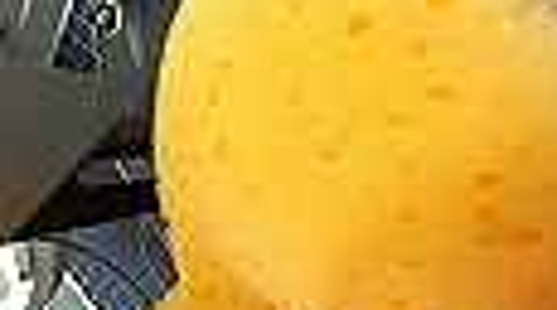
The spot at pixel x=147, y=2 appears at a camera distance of 60 cm.
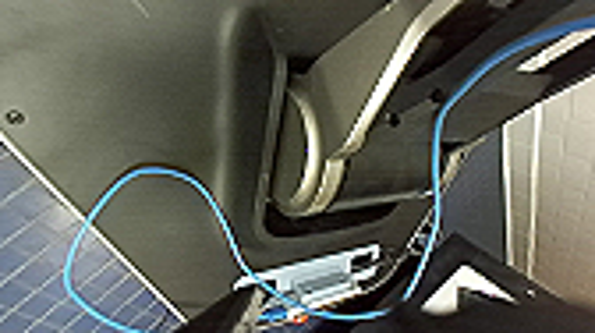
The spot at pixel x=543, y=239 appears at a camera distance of 144 cm.
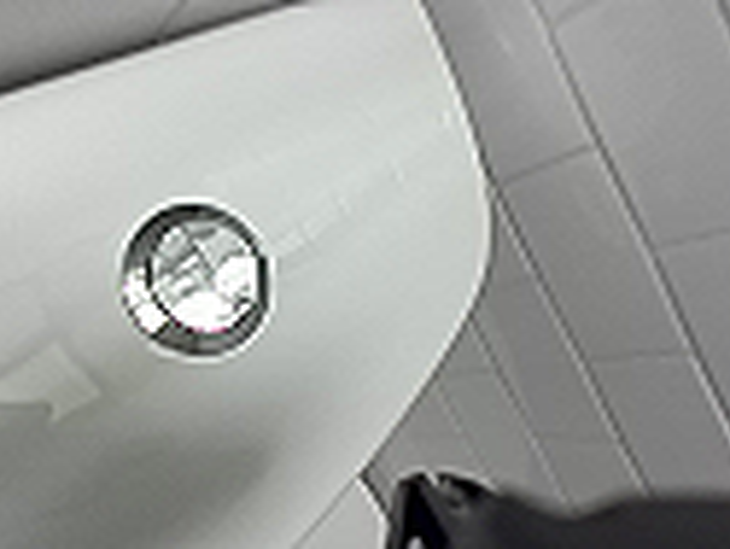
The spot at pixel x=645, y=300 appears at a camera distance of 36 cm.
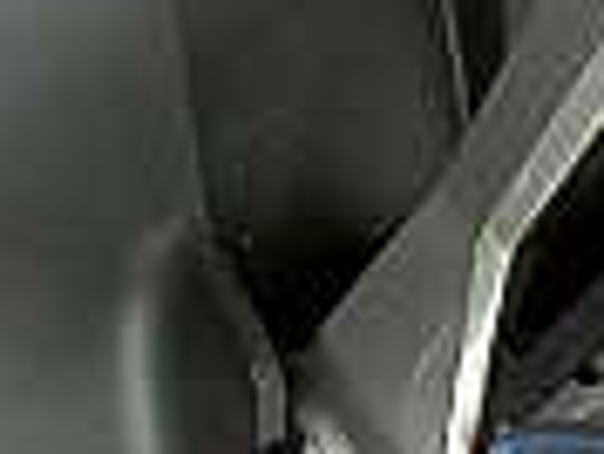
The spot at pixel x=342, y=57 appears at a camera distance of 32 cm.
